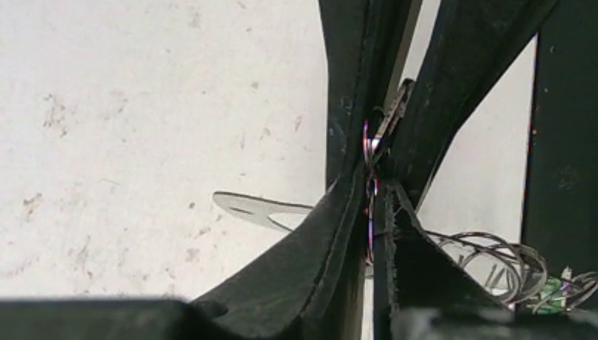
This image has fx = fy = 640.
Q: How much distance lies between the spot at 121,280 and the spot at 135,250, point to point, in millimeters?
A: 21
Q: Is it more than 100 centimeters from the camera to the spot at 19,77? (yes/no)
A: no
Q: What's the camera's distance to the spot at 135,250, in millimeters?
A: 466
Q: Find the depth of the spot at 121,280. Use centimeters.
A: 46.5
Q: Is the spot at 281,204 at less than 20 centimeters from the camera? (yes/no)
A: no
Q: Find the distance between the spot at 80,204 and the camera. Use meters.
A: 0.488
